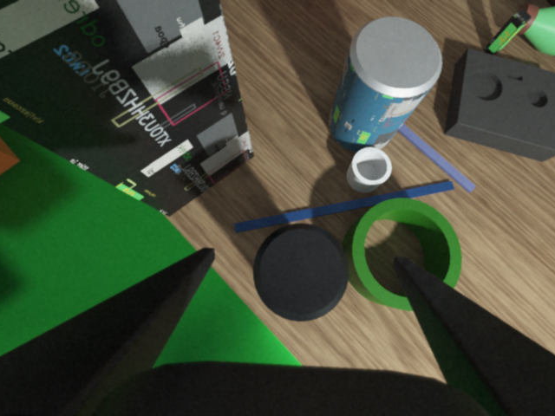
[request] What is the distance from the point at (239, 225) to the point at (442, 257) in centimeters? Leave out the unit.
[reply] 19
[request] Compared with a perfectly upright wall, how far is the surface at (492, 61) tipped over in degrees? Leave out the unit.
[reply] 90
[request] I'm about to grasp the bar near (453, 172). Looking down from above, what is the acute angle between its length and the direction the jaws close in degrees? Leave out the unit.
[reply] 41
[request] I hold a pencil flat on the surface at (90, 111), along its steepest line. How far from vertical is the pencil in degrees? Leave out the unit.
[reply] 0
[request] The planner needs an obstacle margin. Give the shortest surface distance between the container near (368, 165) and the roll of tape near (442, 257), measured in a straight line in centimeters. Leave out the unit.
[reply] 2
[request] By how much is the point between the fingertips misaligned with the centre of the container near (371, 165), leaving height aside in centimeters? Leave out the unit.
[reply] 13
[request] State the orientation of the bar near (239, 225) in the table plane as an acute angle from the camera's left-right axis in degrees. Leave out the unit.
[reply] 11
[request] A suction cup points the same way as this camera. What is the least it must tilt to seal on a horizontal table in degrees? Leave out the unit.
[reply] 14
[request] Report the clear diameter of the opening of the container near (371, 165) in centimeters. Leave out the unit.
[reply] 3
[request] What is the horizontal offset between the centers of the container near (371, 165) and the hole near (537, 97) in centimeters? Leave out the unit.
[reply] 22
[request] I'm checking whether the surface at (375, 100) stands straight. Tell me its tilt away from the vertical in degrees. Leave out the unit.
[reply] 0
